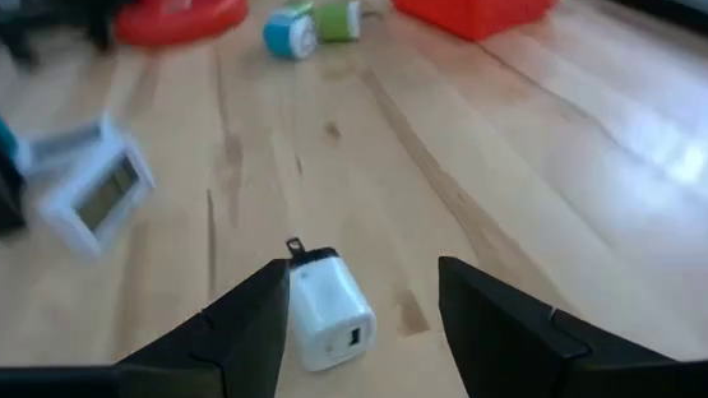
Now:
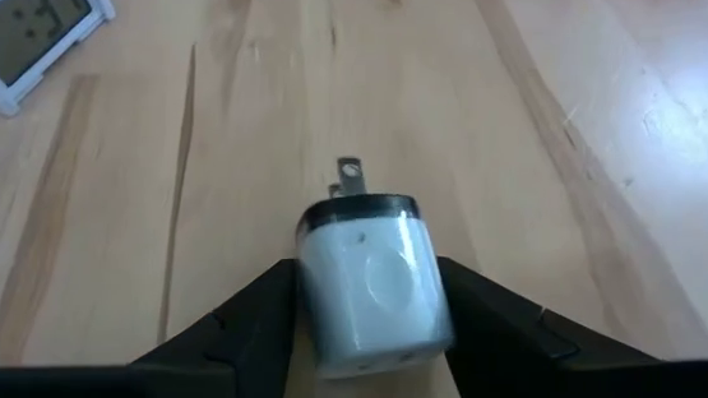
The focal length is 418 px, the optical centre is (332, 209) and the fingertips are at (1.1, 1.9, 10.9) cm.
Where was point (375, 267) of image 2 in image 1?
[314, 287]
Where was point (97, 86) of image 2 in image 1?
[149, 228]
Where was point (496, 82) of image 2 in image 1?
[409, 175]
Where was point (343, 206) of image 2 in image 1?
[295, 259]
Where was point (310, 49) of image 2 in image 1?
[285, 179]
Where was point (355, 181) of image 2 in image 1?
[299, 250]
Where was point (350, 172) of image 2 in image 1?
[295, 247]
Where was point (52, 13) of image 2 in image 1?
[119, 188]
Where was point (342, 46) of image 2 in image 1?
[306, 173]
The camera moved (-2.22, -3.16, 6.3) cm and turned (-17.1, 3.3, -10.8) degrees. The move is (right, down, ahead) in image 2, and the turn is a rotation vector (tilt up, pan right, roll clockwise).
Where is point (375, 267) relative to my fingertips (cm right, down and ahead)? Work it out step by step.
In image 1: (314, 287)
Lens distortion: small
Without the rotation = (314, 287) rotated by (17.1, -3.3, 10.8) degrees = (288, 155)
Disparity in y = 155 - 267 = -112 px
Pixels from centre = 155 - 209 = -54 px
Depth = (focal length * move down - pixels from centre * move ahead) / disparity = (418 * (-3.16) - (-54) * 6.3) / (-112) = (-1320.88 - (-340.2)) / (-112) = -980.68 / (-112) = 8.8 cm
Right of the camera = (x - centre x) * depth / focal length = (375 - 332) * 8.8 / 418 = 0.9 cm
Down from the camera = (y - centre y) * depth / focal length = (267 - 209) * 8.8 / 418 = 1.2 cm
From the fingertips = (right, down, depth) - fingertips = (0.9, 1.2, 8.8) - (1.1, 1.9, 10.9) = (-0.2, -0.7, -2.1) cm
If I closed now, would that point be between the fingertips? maybe
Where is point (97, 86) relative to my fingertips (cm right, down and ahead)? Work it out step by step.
In image 1: (149, 228)
Lens distortion: small
Without the rotation = (149, 228) rotated by (17.1, -3.3, 10.8) degrees = (122, 60)
Disparity in y = 60 - 86 = -26 px
Pixels from centre = 60 - 209 = -149 px
Depth = (focal length * move down - pixels from centre * move ahead) / disparity = (418 * (-3.16) - (-149) * 6.3) / (-26) = (-1320.88 - (-938.7)) / (-26) = -382.18 / (-26) = 14.7 cm
Right of the camera ~ -8.4 cm
Down from the camera ~ -4.4 cm
From the fingertips = (right, down, depth) - fingertips = (-8.4, -4.4, 14.7) - (1.1, 1.9, 10.9) = (-9.5, -6.3, 3.8) cm
If I closed now, would that point be between the fingertips? no
